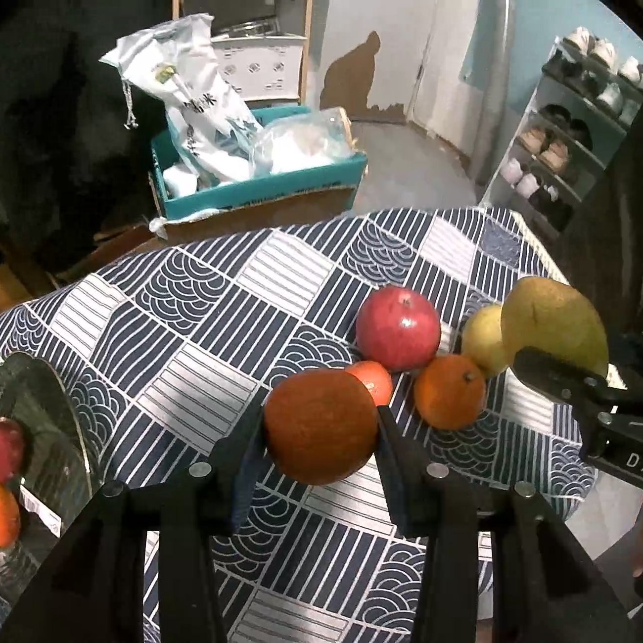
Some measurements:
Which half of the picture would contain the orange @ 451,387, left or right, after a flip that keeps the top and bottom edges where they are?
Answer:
left
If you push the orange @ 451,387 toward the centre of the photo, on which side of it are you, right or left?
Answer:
right
